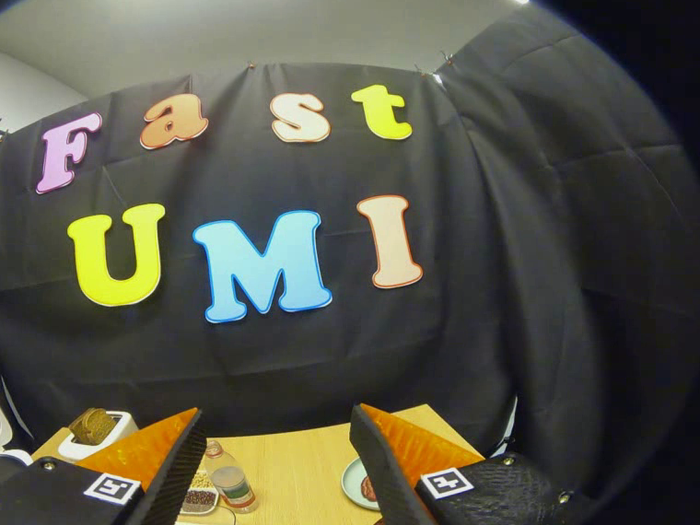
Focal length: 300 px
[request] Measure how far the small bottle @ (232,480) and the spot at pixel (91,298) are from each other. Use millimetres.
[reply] 701 mm.
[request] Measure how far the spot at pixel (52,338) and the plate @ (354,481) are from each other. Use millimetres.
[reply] 975 mm.
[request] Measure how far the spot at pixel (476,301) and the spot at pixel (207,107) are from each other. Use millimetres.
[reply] 1125 mm.
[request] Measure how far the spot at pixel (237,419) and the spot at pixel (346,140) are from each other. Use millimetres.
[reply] 1030 mm.
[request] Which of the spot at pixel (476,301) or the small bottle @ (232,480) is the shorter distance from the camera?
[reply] The small bottle @ (232,480).
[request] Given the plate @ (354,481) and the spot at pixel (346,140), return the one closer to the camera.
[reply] The plate @ (354,481).
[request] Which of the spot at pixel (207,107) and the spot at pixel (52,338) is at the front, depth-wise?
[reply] The spot at pixel (52,338).
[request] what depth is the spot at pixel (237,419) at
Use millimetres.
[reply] 696 mm.
